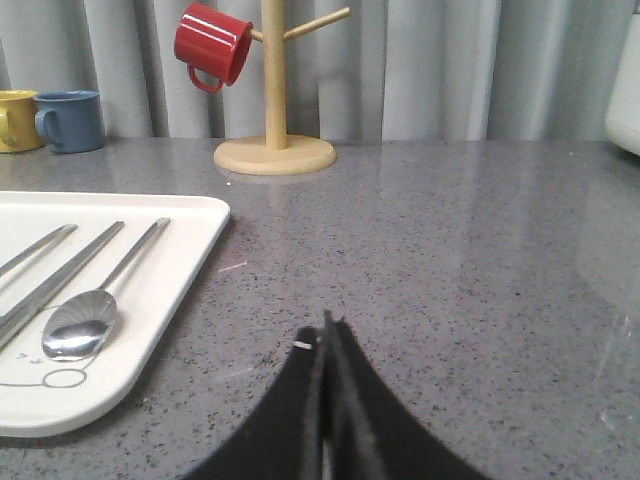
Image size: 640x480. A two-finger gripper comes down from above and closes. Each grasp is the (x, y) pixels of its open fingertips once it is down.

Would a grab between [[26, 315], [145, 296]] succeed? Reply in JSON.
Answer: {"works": false, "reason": "slips"}

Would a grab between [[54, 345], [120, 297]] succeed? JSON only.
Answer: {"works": false, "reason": "slips"}

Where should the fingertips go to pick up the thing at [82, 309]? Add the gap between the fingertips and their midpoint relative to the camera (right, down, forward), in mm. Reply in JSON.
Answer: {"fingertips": [[18, 343], [139, 312]], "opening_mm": 61, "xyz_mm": [-131, 55, 276]}

